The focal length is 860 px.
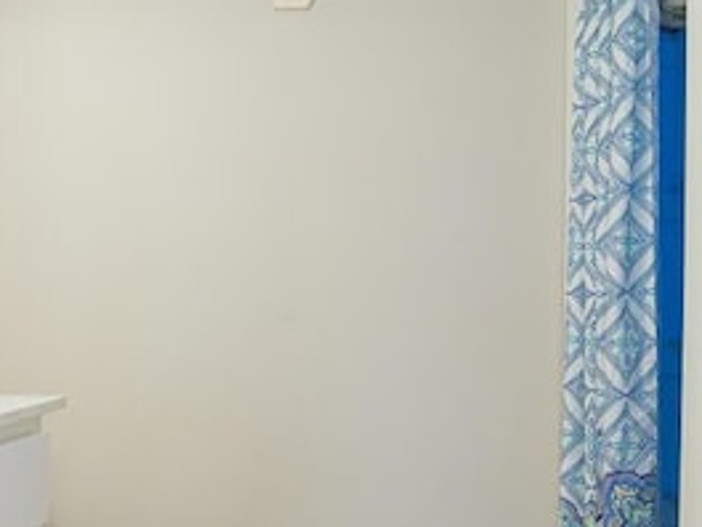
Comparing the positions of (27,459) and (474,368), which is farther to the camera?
(474,368)

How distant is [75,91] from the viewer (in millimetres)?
2171

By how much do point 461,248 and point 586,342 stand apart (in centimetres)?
40

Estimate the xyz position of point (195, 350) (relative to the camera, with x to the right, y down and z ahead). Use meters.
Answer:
(-0.39, 0.22, 2.13)

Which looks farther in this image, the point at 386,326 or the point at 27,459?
the point at 386,326

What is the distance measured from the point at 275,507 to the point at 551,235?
97 centimetres

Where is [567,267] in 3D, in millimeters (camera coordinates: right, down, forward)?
(507, 15, 2046)

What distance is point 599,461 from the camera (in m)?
1.87

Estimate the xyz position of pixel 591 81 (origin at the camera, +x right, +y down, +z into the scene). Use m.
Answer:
(0.54, -0.40, 1.99)

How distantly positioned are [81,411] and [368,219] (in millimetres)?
867

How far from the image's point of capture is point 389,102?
2177 millimetres

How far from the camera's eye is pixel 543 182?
7.13 ft

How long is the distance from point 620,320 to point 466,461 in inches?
20.7

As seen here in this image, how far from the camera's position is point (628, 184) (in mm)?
1915

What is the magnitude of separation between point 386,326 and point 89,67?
99cm

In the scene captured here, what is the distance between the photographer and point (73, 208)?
215 centimetres

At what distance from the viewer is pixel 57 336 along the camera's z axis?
212cm

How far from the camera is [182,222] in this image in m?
2.15

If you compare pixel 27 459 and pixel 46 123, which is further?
pixel 46 123

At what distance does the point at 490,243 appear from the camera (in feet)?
7.08

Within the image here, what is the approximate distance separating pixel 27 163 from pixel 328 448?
1041mm
